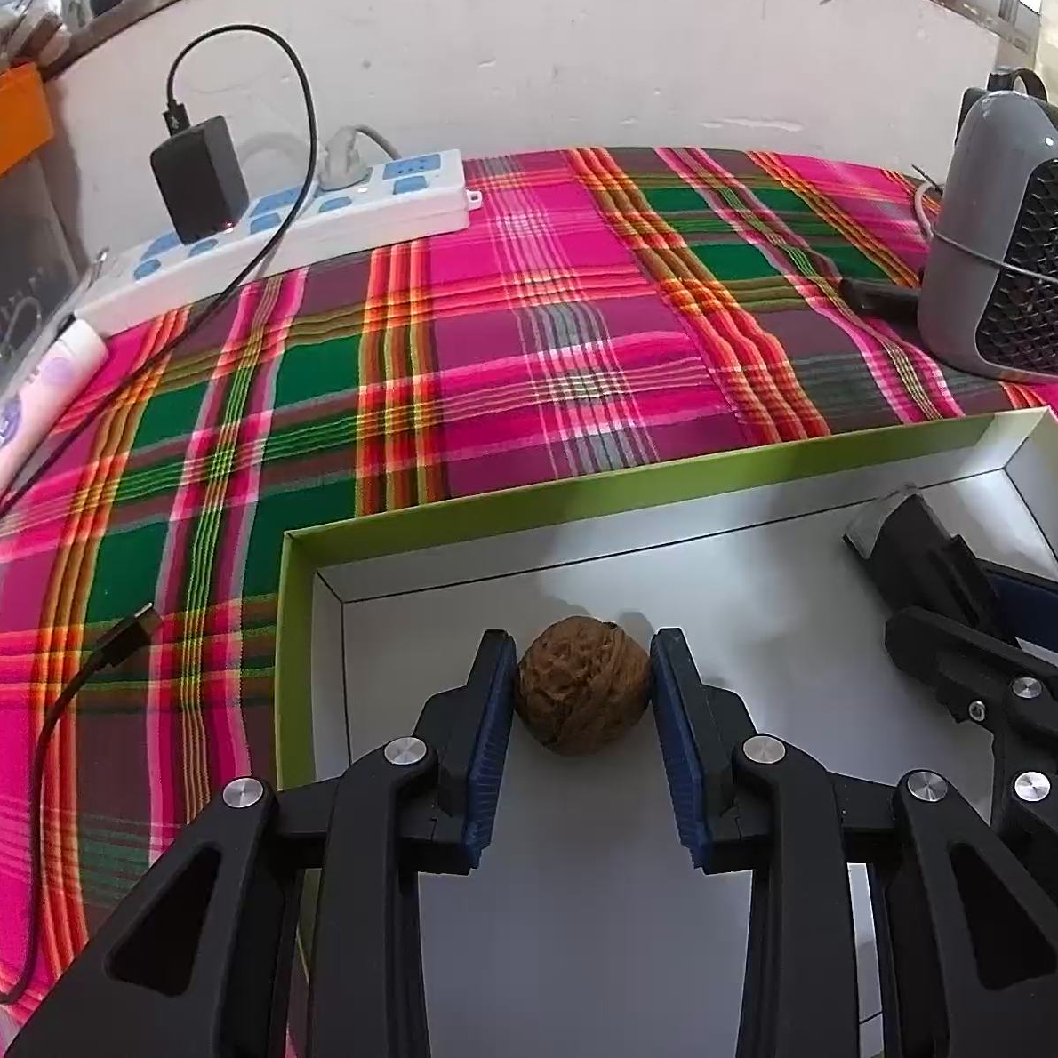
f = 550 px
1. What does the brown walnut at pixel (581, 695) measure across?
1.1 in
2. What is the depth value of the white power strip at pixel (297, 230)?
8.9 in
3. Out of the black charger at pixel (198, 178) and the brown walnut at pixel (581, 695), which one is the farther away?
The black charger
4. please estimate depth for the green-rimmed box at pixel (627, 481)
4.8 in
